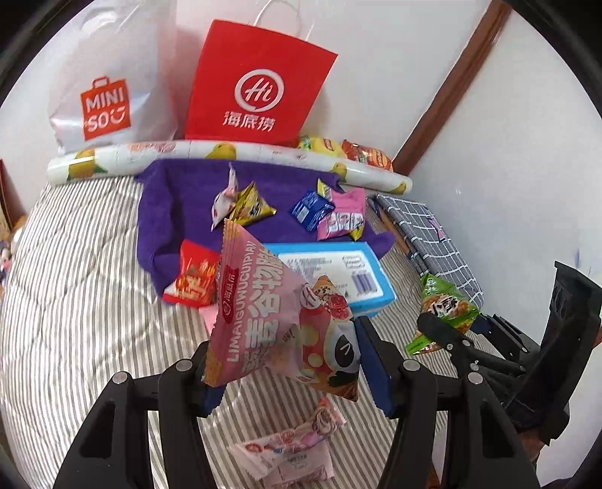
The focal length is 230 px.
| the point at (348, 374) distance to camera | 9.3 cm. |
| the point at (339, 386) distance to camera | 9.6 cm. |
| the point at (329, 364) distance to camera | 9.2 cm. |
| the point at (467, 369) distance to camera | 10.8 cm. |
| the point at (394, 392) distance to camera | 6.4 cm. |
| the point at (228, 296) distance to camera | 7.3 cm. |
